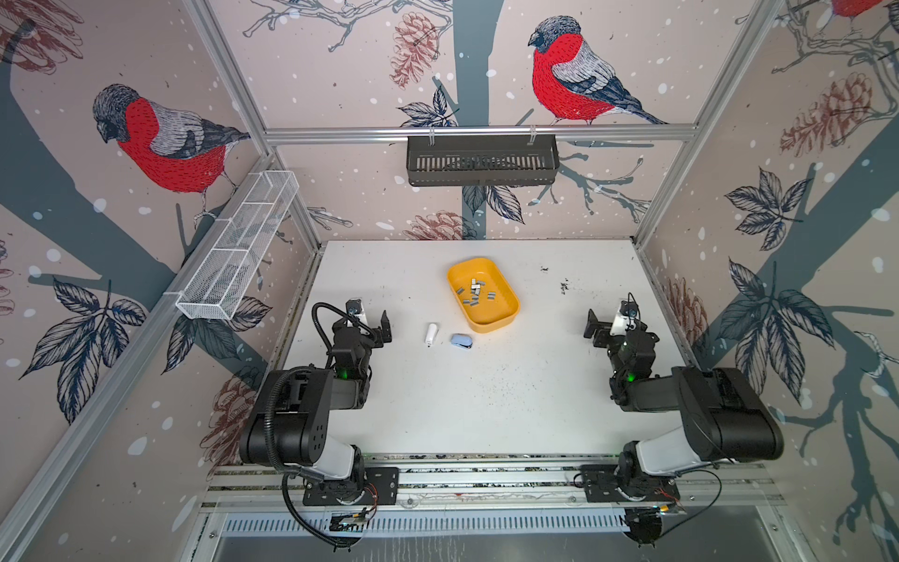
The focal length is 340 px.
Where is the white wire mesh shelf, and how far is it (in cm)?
(216, 286), 71.9 cm
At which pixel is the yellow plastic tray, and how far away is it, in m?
(487, 300), 1.078 m
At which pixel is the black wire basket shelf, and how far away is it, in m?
(443, 163), 1.081 m
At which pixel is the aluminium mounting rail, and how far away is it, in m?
(524, 493), 0.743 m
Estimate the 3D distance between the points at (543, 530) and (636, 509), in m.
0.206
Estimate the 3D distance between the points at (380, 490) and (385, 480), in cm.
2.0
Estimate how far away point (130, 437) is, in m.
0.605
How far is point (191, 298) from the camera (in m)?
0.668
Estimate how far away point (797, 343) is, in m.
0.667
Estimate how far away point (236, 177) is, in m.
0.875
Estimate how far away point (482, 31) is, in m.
0.792
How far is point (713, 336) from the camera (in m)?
0.907
